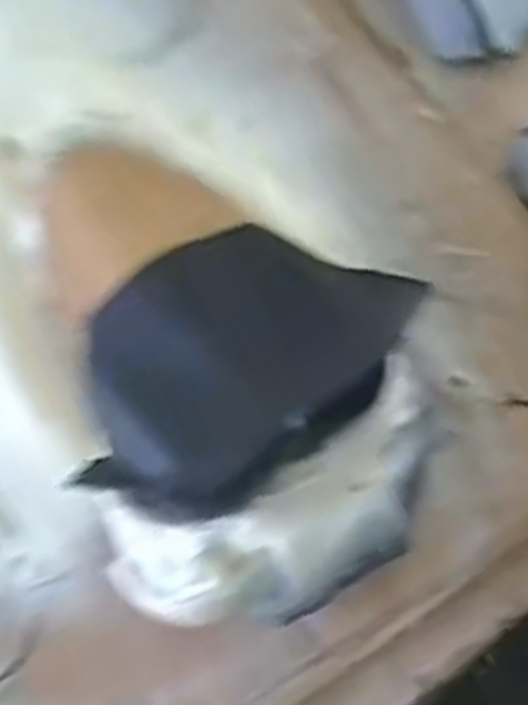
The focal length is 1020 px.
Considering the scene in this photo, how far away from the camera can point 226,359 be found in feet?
1.830

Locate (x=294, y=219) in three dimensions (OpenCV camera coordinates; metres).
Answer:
(0.022, -0.090, 0.710)

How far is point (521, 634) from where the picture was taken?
1345 mm

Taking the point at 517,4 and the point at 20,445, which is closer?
the point at 20,445

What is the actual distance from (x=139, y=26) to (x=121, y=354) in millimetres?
317

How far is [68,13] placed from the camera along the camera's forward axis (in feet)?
2.612

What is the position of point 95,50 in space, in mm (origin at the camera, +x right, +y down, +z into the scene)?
(-121, -219, 779)

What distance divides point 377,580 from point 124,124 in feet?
1.202

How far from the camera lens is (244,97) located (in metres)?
0.746

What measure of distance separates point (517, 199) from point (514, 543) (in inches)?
9.68

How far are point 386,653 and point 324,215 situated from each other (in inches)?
11.72

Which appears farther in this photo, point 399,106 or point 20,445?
point 399,106

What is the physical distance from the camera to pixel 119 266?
2.064 ft

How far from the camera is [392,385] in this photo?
24.38 inches

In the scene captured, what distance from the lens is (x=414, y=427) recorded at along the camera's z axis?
624 mm

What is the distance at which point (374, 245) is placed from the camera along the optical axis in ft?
2.324

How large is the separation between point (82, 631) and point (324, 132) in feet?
1.241

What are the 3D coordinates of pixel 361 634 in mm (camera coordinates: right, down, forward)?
(63, 182, 643)

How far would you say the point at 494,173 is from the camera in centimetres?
73.6

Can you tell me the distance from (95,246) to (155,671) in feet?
0.865
